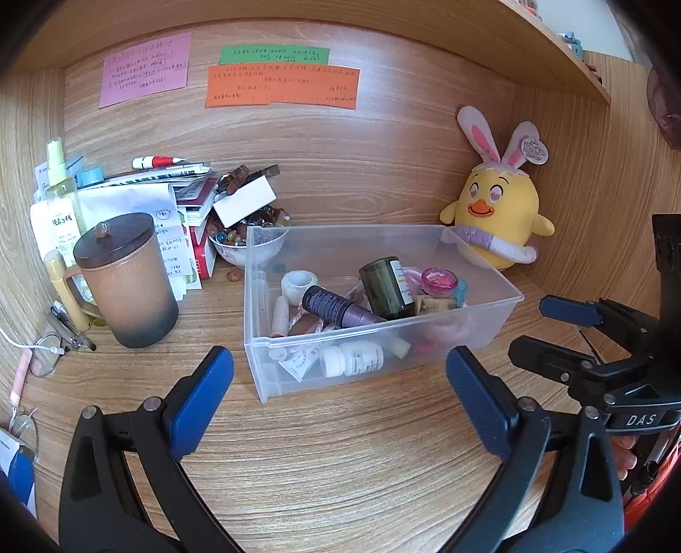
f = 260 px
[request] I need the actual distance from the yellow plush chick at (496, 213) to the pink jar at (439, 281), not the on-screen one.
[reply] 20.0 cm
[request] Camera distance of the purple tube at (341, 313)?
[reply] 21.9 cm
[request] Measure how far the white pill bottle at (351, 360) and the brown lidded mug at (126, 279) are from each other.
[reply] 19.8 cm
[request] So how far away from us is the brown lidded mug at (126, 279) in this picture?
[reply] 16.4 cm
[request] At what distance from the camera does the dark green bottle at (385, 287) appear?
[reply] 23.2 cm
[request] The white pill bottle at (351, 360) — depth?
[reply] 19.0 cm
